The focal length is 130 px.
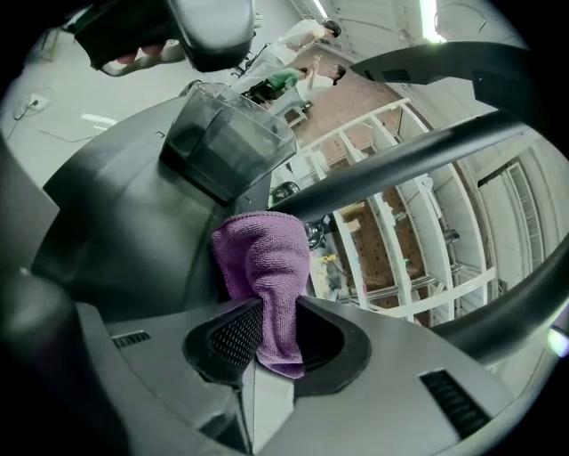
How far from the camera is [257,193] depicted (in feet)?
0.735

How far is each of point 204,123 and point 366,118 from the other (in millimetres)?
1880

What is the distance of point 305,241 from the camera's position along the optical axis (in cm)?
11.5

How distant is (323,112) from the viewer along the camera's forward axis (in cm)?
211.1

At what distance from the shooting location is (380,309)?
3.320ft

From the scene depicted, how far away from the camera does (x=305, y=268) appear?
10.6cm

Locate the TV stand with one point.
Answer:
(124, 223)

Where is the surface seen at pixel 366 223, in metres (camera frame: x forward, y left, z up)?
(1.688, -1.183, 0.048)

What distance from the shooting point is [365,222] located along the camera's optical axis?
169.6cm

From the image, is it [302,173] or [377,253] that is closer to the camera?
[377,253]

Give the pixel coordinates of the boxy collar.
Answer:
[226, 142]

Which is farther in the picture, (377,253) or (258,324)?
(377,253)

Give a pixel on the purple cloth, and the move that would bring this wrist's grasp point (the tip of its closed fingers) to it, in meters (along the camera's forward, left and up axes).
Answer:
[261,258], offset (-0.005, 0.008, 0.029)

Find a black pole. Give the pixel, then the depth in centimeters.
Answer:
[401,166], 12.3 centimeters

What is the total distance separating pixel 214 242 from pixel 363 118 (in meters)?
1.913

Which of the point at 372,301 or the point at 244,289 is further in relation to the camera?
the point at 372,301

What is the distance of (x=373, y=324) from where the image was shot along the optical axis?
0.049m

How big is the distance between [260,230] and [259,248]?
0.048 feet

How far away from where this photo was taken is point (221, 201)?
16.0cm

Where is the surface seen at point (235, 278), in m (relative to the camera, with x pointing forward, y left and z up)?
(0.114, 0.042, -0.046)

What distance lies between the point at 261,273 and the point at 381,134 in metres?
1.873
